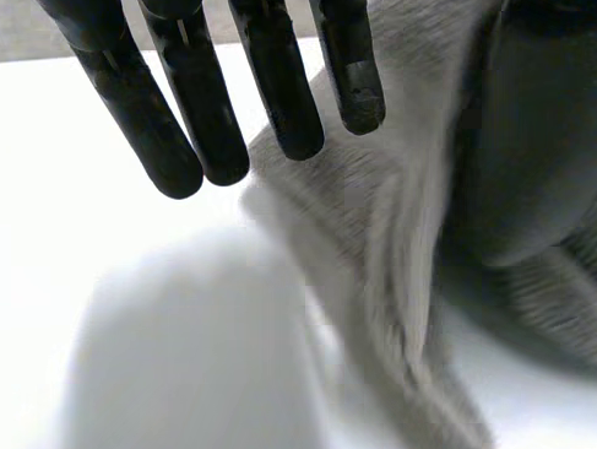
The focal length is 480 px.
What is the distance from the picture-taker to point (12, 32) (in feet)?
1.912

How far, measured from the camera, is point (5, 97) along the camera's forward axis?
19.13 inches

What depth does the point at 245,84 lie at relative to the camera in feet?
1.639

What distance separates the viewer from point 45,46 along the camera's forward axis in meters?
0.596

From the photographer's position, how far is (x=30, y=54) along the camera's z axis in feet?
1.964

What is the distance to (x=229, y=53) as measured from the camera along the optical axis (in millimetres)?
588
